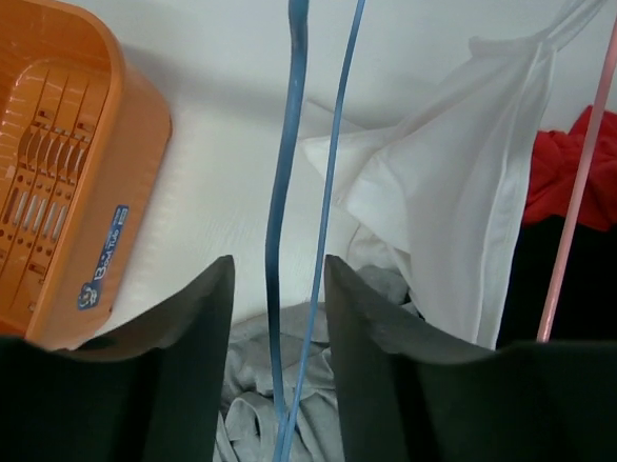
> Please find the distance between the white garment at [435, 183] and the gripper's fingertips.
248 mm
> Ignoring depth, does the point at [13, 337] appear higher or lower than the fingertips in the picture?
Lower
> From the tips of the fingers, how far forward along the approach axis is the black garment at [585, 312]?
78 mm
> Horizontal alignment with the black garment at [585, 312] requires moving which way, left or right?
Right
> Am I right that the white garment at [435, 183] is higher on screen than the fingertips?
Yes
